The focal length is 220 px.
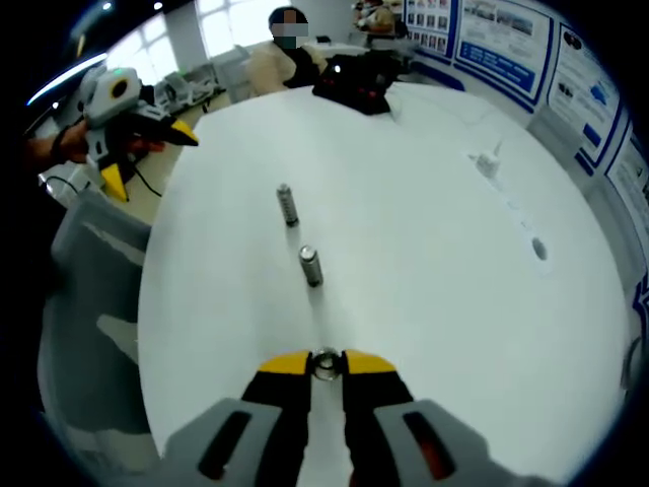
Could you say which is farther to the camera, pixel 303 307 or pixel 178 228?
pixel 178 228

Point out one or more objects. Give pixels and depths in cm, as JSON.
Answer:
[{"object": "spring", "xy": [290, 207], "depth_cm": 21.7}]

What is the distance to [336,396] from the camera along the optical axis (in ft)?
0.507

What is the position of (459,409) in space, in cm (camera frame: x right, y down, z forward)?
(12.8, 15.3, 13.3)

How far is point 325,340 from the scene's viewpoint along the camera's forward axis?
0.181 metres

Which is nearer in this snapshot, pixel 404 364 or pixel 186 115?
pixel 404 364

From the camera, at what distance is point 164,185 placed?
1.600m

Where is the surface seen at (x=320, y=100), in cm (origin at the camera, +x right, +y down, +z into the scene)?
(-1.8, -38.2, 44.5)

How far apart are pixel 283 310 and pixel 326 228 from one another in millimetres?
103

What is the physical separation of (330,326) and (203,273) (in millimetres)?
158

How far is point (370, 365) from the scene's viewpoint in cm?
8.3

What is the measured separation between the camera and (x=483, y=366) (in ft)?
0.494

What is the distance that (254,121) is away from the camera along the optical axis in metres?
0.411

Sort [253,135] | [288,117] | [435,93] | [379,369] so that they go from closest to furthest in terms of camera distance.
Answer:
[379,369] → [253,135] → [288,117] → [435,93]

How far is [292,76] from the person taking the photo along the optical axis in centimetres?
70.3

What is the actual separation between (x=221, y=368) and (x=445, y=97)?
0.877 metres

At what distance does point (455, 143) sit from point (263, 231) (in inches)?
15.84

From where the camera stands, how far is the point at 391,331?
181 millimetres
